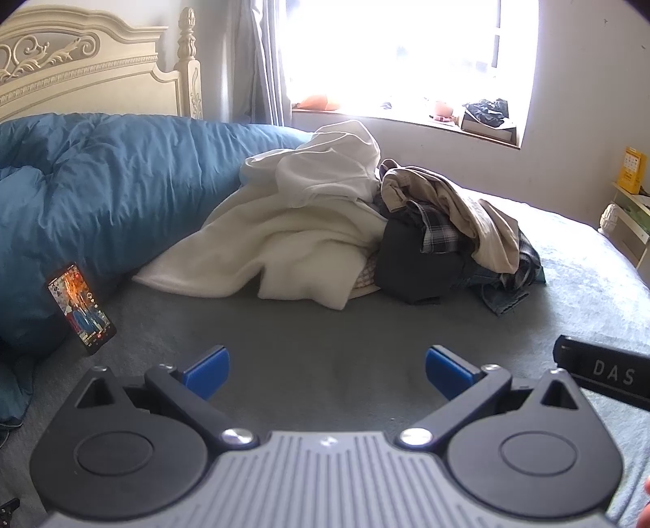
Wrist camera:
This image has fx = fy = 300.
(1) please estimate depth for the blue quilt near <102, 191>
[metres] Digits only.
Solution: 0.436
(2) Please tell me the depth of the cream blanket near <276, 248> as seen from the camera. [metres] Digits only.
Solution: 0.508
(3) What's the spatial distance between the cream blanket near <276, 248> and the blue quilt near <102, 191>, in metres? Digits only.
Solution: 0.357
